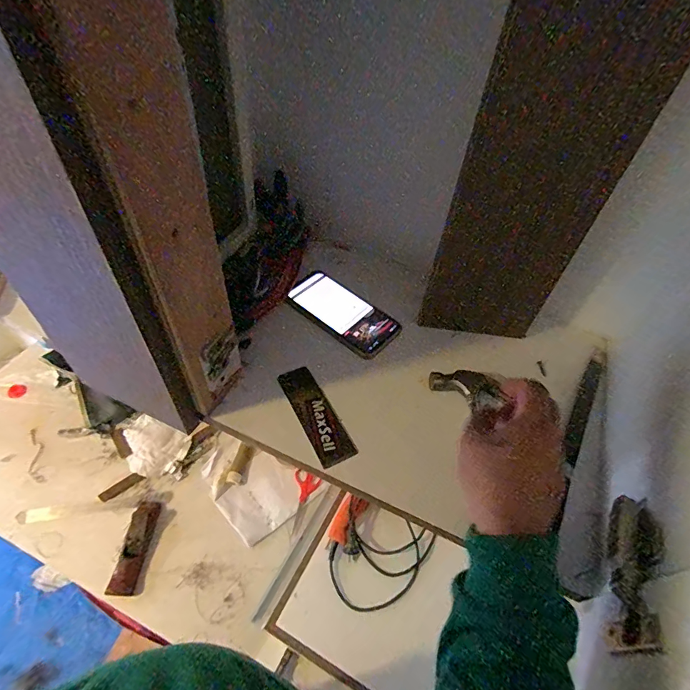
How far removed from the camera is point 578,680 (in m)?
0.35

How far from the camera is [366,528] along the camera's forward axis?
0.93 metres

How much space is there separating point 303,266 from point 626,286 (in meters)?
0.43

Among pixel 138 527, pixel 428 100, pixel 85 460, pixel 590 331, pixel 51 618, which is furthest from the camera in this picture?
pixel 51 618

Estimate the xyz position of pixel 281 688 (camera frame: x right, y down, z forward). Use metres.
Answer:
(-0.054, 0.293, 0.356)

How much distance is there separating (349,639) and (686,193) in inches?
35.41

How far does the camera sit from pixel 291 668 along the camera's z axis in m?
0.79

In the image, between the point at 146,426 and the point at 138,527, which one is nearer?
the point at 138,527

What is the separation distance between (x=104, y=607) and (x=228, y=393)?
716 millimetres

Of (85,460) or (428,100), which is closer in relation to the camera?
(428,100)

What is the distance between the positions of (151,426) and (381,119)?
0.93m

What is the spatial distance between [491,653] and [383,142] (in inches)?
20.86

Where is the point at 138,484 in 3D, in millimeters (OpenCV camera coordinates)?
(-503, 341, 1020)

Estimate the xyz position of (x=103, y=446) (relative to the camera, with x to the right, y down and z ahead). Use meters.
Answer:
(-0.617, 0.261, 1.069)

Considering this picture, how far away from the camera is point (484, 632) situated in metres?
0.31

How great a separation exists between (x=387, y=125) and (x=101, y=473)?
3.370ft

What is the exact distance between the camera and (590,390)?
20.77 inches

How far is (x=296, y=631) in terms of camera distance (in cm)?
82.1

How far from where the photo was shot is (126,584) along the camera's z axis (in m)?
0.90

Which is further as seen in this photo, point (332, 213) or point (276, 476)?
point (276, 476)

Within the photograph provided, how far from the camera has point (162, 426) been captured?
1.07m

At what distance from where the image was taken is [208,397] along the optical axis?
46.6 centimetres

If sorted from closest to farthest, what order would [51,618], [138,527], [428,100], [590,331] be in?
[428,100]
[590,331]
[138,527]
[51,618]
